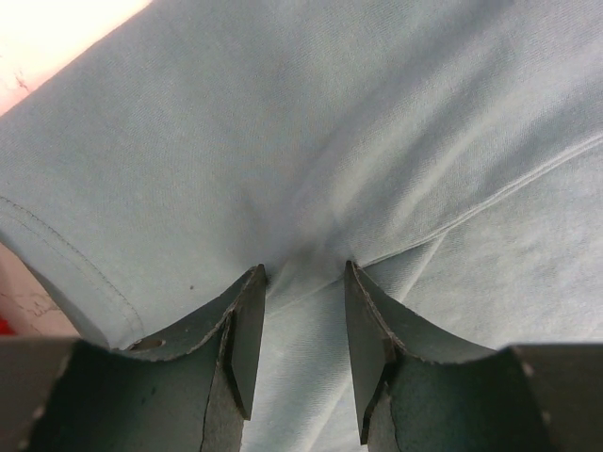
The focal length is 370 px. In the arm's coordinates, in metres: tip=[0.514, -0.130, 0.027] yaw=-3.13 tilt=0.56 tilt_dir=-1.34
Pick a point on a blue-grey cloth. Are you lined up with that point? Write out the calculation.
Blue-grey cloth: at (415, 140)
Where the gripper would land: (304, 268)
Offset right in the picture ≈ 0.041 m
Offset up in the picture ≈ 0.053 m
Picture right, in the arm's axes = (cos(yaw), sin(yaw)) = (cos(-3.13), sin(-3.13)) = (-1.000, -0.012)
Picture up, in the arm's axes = (-sin(yaw), cos(yaw)) = (0.012, -1.000)
Move = offset right × picture right + offset up × picture up = 0.041 × (-1.000, -0.012) + 0.053 × (0.012, -1.000) = (-0.040, -0.053) m
New position = tip + move = (0.514, -0.130) + (-0.040, -0.053) = (0.474, -0.183) m
Length of the move = √((-0.040)² + (-0.053)²) = 0.066 m
Lined up (within 0.02 m)? 0.066 ≥ 0.02, so no
